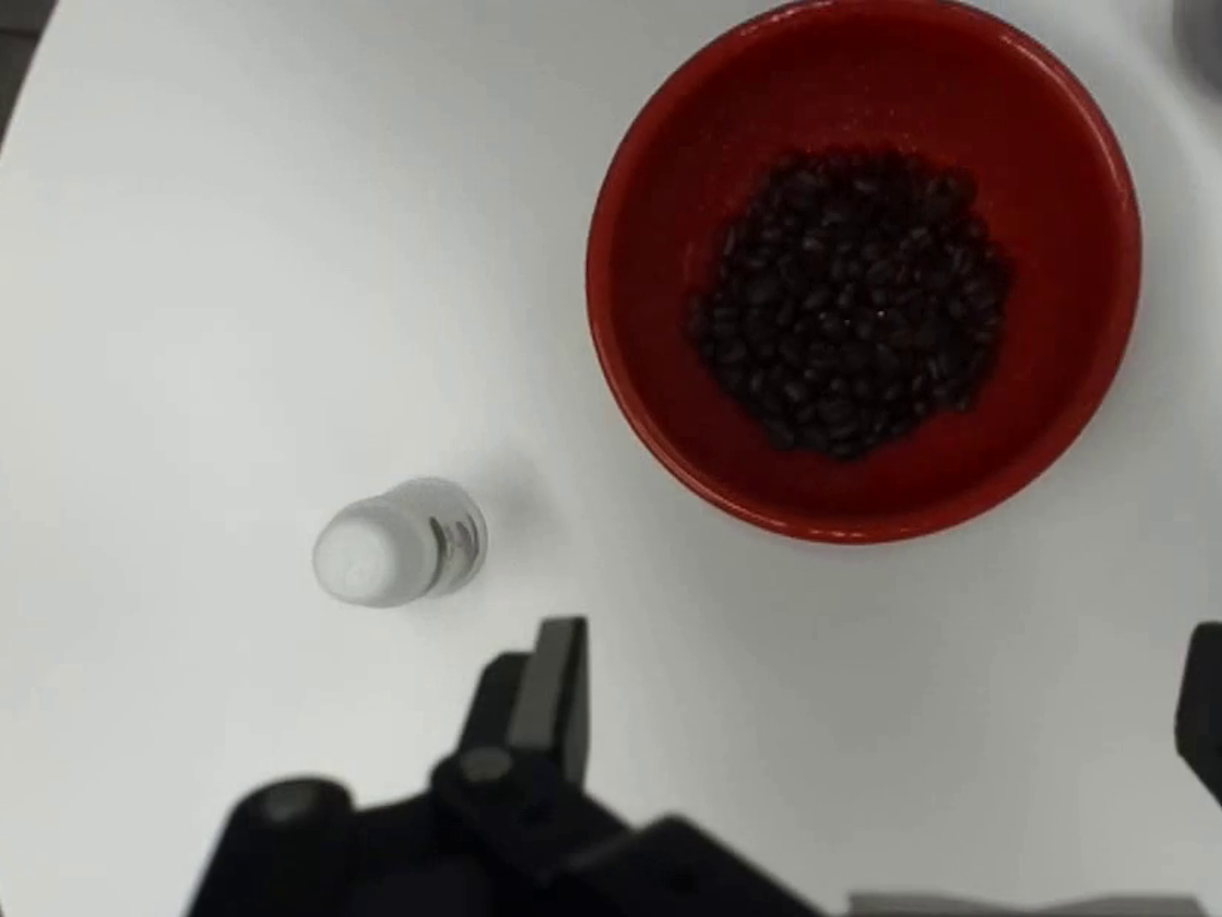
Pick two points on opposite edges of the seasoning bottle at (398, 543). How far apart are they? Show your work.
Physical span ≈ 3.4 cm
Edge pixels: (382, 494), (417, 598)
Span in the image = √((417 - 382)² + (598 - 494)²) = 110 px
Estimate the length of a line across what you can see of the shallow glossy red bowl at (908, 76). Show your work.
Physical span ≈ 16.4 cm
Edge pixels: (587, 271), (1139, 271)
Span in the image = 1139 - 587 = 552 px
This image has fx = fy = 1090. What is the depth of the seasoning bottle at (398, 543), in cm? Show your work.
Distance = focal length × physical span / span in the image = 1090 × 3.4 / 110 = 33.7 cm
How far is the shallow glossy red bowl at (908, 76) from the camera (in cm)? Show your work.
Distance = focal length × physical span / span in the image = 1090 × 16.4 / 552 = 32.4 cm
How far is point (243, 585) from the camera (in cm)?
42.3
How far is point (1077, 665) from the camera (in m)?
0.379
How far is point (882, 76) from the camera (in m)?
0.344
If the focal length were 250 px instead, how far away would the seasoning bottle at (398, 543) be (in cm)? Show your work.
Distance = focal length × physical span / span in the image = 250 × 3.4 / 110 = 7.7 cm
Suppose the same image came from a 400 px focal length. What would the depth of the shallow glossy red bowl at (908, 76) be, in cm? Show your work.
Distance = focal length × physical span / span in the image = 400 × 16.4 / 552 = 11.9 cm
